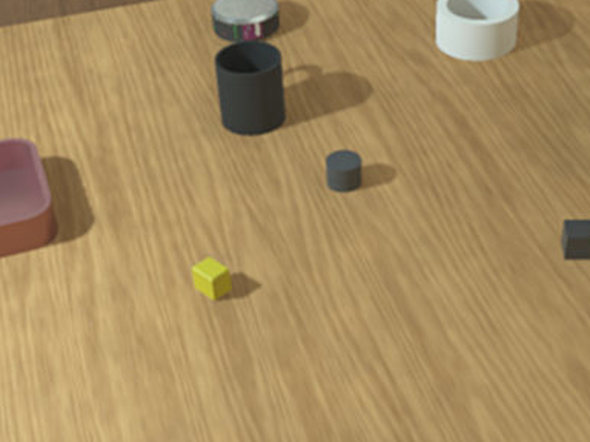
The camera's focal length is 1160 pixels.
measured distance point (444, 134) to the block at (211, 278) (meters):
0.36
nearer to lens (point (291, 131) / the block at (211, 278)):
block at (211, 278)
the cylinder at (343, 171) to point (266, 28) straight line (meters):
0.33
point (501, 5) rearward offset from the cylinder at (343, 171) (meters):
0.24
depth of point (512, 17) (meters):
1.40
closer: point (234, 115) or point (195, 283):
point (195, 283)
camera depth of point (444, 134) (meters):
1.30
viewer distance to point (266, 28) (meters):
1.47
